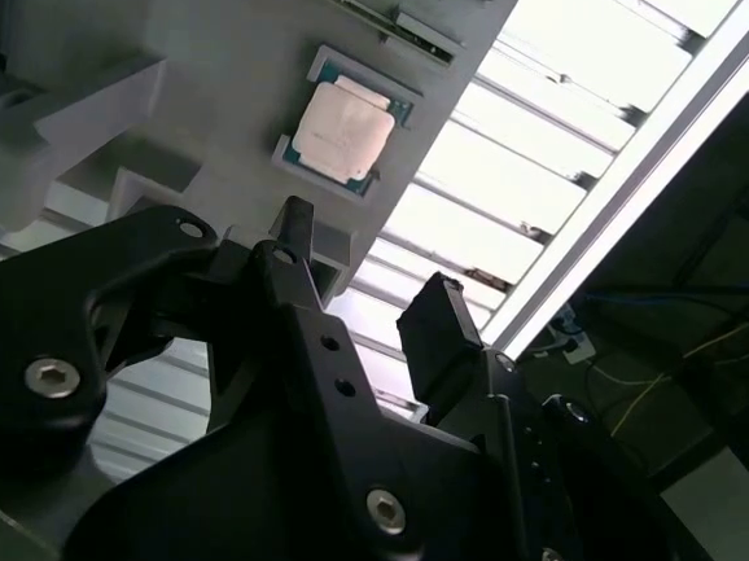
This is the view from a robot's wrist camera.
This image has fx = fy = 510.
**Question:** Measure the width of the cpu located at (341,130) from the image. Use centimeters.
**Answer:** Approx. 4.3 centimeters

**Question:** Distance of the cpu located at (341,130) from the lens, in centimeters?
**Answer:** Approx. 25.8 centimeters

